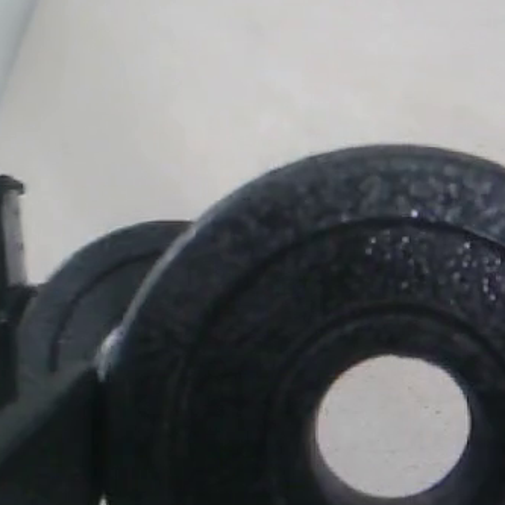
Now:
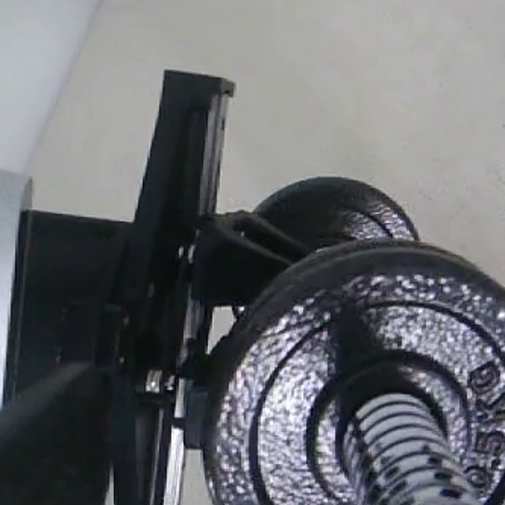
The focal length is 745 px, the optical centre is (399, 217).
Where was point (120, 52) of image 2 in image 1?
[10, 171]
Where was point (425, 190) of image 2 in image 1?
hidden
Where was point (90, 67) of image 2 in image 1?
out of view
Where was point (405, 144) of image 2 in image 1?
hidden
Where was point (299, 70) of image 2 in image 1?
[170, 175]
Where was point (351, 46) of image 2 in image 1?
[212, 149]
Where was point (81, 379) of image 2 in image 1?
on the gripper
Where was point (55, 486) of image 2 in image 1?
on the gripper
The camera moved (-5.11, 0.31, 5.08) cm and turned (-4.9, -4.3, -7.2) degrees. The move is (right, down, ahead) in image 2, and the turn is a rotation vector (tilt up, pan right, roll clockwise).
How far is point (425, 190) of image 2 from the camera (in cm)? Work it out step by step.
In image 1: hidden, so can't triangulate
Depth by eye ≈ 40.8 cm
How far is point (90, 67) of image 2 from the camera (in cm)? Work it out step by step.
In image 1: out of view, so can't triangulate
Depth by eye ≈ 76.7 cm
